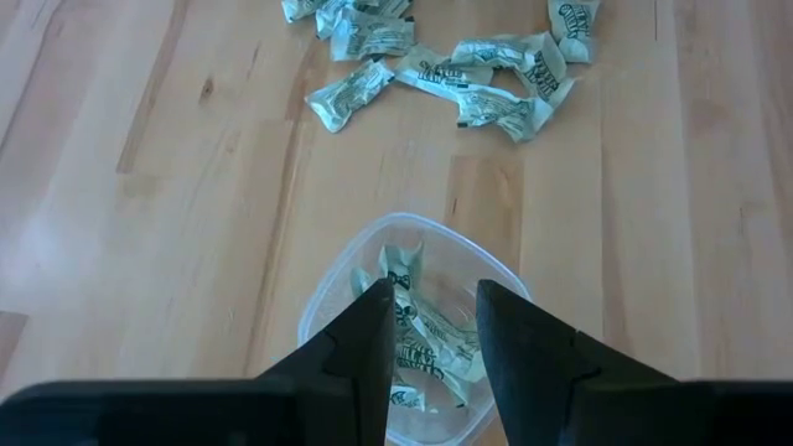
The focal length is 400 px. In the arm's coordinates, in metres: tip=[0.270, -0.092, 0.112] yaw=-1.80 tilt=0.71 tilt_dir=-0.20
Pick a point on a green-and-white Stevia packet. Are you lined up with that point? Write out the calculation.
Green-and-white Stevia packet: at (367, 35)
Where the gripper would land if it went straight down: (427, 332)
Error right in the image ≈ -0.034 m
Error up in the image ≈ 0.191 m
Image right, in the arm's axes = (cos(yaw), sin(yaw)) = (cos(-1.80), sin(-1.80)) = (-0.227, -0.974)
Image up, in the arm's axes = (-sin(yaw), cos(yaw)) = (0.974, -0.227)
Move = error right × image right + error up × image up = -0.034 × (-0.227, -0.974) + 0.191 × (0.974, -0.227) = (0.194, -0.010) m
Target = tip + move = (0.270, -0.092) + (0.194, -0.010) = (0.464, -0.102) m
Distance to move = √(0.194² + (-0.010)²) = 0.194 m
Lined up (within 0.02 m)? 0.194 ≥ 0.02, so no
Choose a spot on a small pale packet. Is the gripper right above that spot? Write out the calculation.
Small pale packet: at (491, 105)
Where the gripper would land if it went straight down: (427, 332)
Error right in the image ≈ 0.041 m
Error up in the image ≈ 0.129 m
Image right, in the arm's axes = (cos(yaw), sin(yaw)) = (cos(-1.80), sin(-1.80)) = (-0.227, -0.974)
Image up, in the arm's axes = (-sin(yaw), cos(yaw)) = (0.974, -0.227)
Move = error right × image right + error up × image up = 0.041 × (-0.227, -0.974) + 0.129 × (0.974, -0.227) = (0.116, -0.069) m
Target = tip + move = (0.270, -0.092) + (0.116, -0.069) = (0.386, -0.161) m
Distance to move = √(0.116² + (-0.069)²) = 0.135 m
Lined up (within 0.02 m)? 0.135 ≥ 0.02, so no
